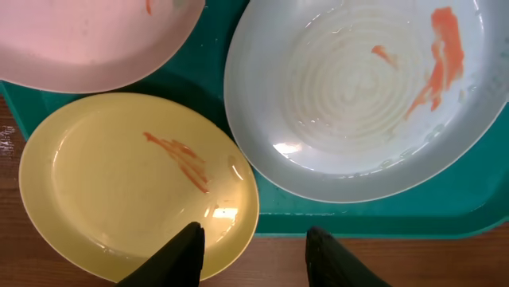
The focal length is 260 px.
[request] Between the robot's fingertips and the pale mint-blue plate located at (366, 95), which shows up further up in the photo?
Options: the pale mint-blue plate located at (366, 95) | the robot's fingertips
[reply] the pale mint-blue plate located at (366, 95)
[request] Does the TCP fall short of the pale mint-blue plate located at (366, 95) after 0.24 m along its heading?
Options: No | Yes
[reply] No
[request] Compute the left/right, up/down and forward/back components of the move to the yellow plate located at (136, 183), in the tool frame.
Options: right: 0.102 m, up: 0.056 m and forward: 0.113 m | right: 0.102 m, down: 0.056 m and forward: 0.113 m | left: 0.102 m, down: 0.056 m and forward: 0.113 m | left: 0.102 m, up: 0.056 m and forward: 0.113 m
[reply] left: 0.102 m, down: 0.056 m and forward: 0.113 m
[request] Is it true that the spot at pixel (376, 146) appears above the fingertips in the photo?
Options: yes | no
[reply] yes
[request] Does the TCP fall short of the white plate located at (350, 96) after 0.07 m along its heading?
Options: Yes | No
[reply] Yes
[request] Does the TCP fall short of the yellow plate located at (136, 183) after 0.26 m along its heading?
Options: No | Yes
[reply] No
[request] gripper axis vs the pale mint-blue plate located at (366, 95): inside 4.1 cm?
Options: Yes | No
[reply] No
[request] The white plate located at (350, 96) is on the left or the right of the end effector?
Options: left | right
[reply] right
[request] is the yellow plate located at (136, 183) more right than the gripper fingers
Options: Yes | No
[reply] No
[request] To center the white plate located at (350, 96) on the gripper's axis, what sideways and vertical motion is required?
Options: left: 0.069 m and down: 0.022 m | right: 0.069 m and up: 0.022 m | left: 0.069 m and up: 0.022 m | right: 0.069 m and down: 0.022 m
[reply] right: 0.069 m and up: 0.022 m
